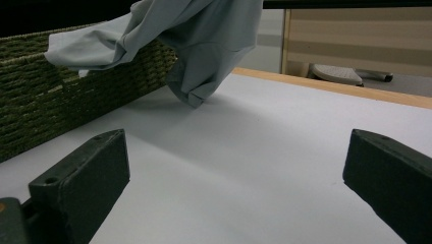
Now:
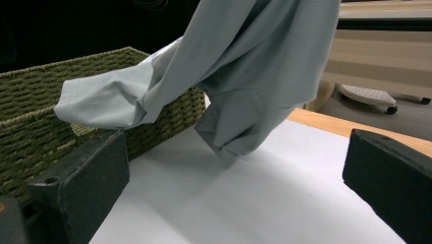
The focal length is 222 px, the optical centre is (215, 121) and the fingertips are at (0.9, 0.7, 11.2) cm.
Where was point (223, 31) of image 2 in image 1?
out of view
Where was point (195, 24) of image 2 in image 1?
out of view
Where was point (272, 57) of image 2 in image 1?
[226, 15]
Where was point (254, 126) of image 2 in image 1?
[214, 74]
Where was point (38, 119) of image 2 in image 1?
[29, 62]
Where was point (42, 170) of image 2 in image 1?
[36, 110]
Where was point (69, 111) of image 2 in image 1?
[57, 54]
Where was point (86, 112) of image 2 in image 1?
[71, 54]
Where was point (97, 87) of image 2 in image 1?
[79, 36]
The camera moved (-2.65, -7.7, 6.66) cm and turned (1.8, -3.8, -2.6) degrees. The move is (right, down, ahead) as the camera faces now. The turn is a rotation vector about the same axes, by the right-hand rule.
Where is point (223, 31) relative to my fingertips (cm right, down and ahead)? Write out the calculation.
Same point in image 1: out of view, so can't triangulate
Estimated depth ≈ 20.4 cm
Right of the camera = (x - centre x) * depth / focal length = (223 - 215) * 20.4 / 222 = 0.7 cm
Down from the camera = (y - centre y) * depth / focal length = (31 - 121) * 20.4 / 222 = -8.3 cm
Offset = (right, down, depth) - fingertips = (0.7, -8.3, 20.4) - (0.9, 0.7, 11.2) = (-0.2, -9.0, 9.2) cm
Between the fingers? no
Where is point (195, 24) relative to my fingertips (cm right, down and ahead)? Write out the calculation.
Same point in image 1: out of view, so can't triangulate
Estimated depth ≈ 19.7 cm
Right of the camera = (x - centre x) * depth / focal length = (195 - 215) * 19.7 / 222 = -1.8 cm
Down from the camera = (y - centre y) * depth / focal length = (24 - 121) * 19.7 / 222 = -8.6 cm
Offset = (right, down, depth) - fingertips = (-1.8, -8.6, 19.7) - (0.9, 0.7, 11.2) = (-2.7, -9.3, 8.5) cm
Between the fingers? no
